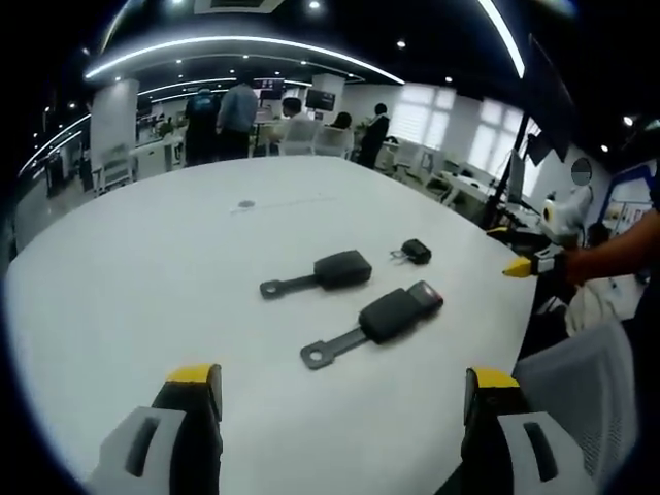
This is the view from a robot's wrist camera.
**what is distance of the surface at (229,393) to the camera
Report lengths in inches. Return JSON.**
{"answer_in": 6.4}

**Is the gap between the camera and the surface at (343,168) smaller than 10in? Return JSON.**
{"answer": false}

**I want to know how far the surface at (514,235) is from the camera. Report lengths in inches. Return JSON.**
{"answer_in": 12.6}

